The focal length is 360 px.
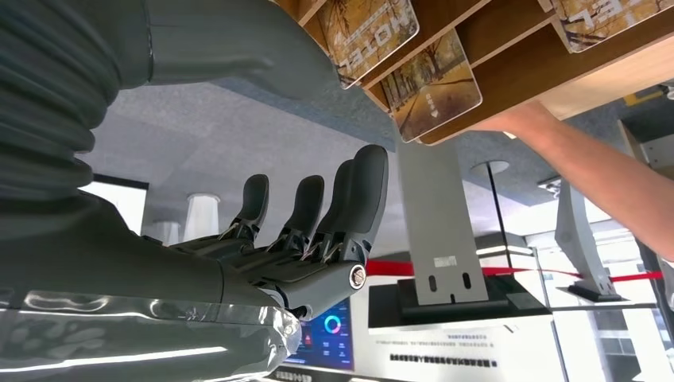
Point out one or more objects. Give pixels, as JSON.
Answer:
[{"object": "rack", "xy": [509, 73]}]

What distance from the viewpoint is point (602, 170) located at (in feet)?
1.074
